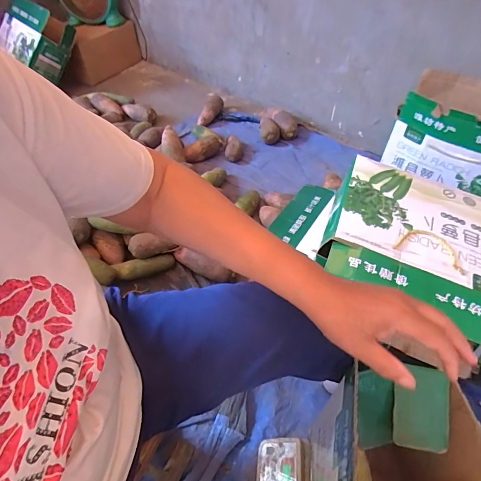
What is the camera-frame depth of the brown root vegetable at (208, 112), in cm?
146.6
